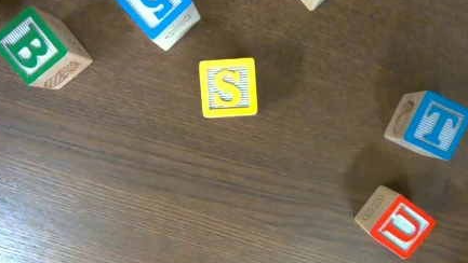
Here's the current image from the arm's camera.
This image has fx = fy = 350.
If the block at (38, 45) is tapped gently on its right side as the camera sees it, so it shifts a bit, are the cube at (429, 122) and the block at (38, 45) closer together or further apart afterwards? further apart
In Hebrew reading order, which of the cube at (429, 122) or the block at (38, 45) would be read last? the block
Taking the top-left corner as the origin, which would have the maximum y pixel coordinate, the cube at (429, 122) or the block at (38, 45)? the cube
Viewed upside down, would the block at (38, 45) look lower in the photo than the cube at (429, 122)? yes
